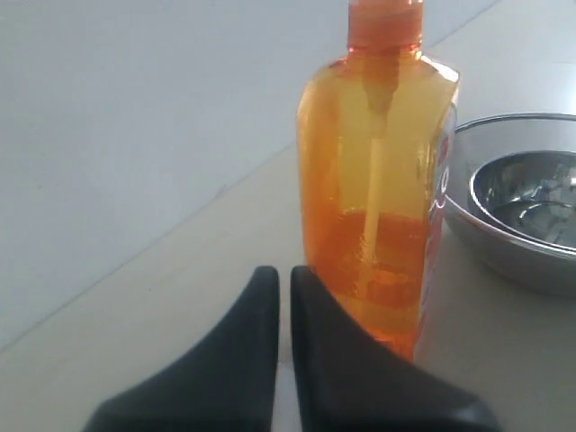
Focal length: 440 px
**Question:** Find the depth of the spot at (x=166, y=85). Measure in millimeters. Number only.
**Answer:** 417

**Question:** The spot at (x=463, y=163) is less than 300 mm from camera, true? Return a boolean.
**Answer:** false

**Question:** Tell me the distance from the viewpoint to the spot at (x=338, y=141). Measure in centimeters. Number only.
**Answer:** 22.6

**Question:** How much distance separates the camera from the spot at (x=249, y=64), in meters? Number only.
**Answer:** 0.500

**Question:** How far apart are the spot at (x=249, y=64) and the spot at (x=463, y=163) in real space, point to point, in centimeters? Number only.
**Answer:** 25.3

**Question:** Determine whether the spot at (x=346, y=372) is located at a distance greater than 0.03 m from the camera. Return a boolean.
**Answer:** true

